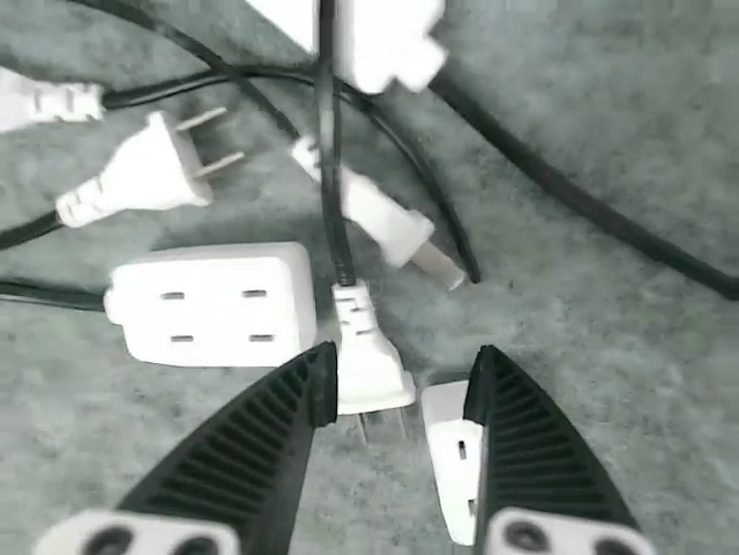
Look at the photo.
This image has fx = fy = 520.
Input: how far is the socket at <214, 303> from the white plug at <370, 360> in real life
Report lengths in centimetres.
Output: 4.8
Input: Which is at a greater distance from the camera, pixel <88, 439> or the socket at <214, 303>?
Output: pixel <88, 439>
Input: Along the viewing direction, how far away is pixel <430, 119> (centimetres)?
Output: 14.5
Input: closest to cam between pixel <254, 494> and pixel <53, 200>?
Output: pixel <254, 494>
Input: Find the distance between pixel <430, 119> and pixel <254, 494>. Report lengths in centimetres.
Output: 10.5
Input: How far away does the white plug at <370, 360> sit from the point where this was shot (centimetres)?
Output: 15.7
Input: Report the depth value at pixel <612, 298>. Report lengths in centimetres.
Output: 15.8
